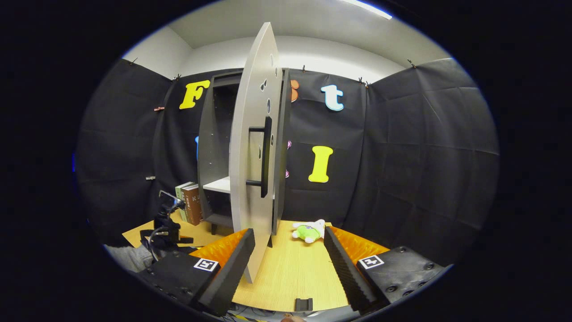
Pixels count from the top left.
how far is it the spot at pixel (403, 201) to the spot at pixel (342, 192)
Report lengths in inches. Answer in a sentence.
The segment joining the spot at pixel (403, 201) and the spot at pixel (342, 192) has a length of 22.2 inches.
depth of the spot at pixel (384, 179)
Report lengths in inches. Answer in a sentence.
The camera sees the spot at pixel (384, 179) at a depth of 33.3 inches.
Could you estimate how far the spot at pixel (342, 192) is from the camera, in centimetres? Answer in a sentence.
The distance between the lens and the spot at pixel (342, 192) is 115.2 centimetres.
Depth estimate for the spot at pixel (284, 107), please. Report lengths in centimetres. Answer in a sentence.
Relative to the camera, the spot at pixel (284, 107) sits at a depth of 53.3 centimetres.
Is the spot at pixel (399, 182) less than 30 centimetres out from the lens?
no
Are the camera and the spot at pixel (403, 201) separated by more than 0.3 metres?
yes
